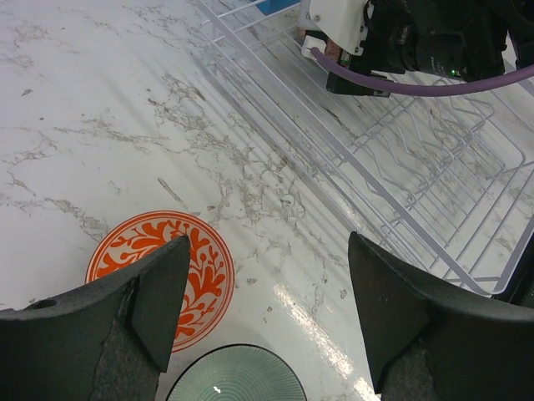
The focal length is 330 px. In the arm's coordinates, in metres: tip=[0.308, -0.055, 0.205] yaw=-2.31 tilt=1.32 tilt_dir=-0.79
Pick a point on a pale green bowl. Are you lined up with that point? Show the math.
Pale green bowl: pixel (239, 372)
Where the gripper would land if lowered vertically: (233, 292)
Error right in the picture ≈ 0.011 m
Error up in the picture ≈ -0.061 m
Picture right, in the arm's axes = (cos(yaw), sin(yaw)) = (cos(-2.31), sin(-2.31)) = (-0.674, -0.739)
Picture up, in the arm's axes = (-sin(yaw), cos(yaw)) = (0.739, -0.674)
Move = error right × picture right + error up × picture up = 0.011 × (-0.674, -0.739) + (-0.061) × (0.739, -0.674) = (-0.052, 0.033) m
Goal = tip + move = (0.308, -0.055) + (-0.052, 0.033) = (0.256, -0.022) m
Length of the move = √((-0.052)² + 0.033²) = 0.062 m
Lined up (within 0.02 m)? 0.062 ≥ 0.02, so no
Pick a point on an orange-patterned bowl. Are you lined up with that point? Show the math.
Orange-patterned bowl: pixel (142, 234)
Where the gripper would land if lowered vertically: (233, 292)
Error right in the picture ≈ -0.083 m
Error up in the picture ≈ 0.049 m
Picture right, in the arm's axes = (cos(yaw), sin(yaw)) = (cos(-2.31), sin(-2.31)) = (-0.674, -0.739)
Picture up, in the arm's axes = (-sin(yaw), cos(yaw)) = (0.739, -0.674)
Move = error right × picture right + error up × picture up = -0.083 × (-0.674, -0.739) + 0.049 × (0.739, -0.674) = (0.092, 0.028) m
Goal = tip + move = (0.308, -0.055) + (0.092, 0.028) = (0.400, -0.027) m
Length of the move = √(0.092² + 0.028²) = 0.096 m
Lined up (within 0.02 m)? 0.096 ≥ 0.02, so no
